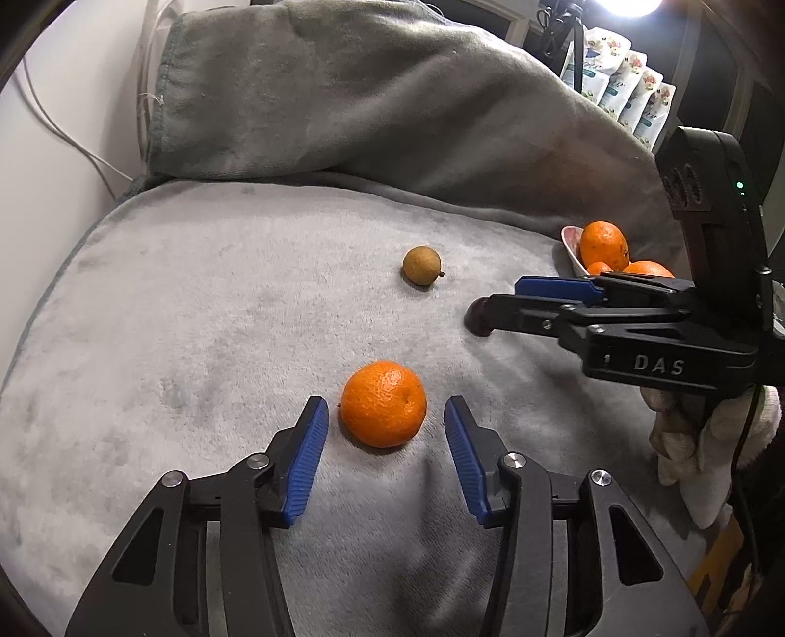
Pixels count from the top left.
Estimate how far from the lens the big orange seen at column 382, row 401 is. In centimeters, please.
Approx. 11.5 centimeters.

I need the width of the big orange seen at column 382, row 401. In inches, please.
Approx. 1.4 inches.

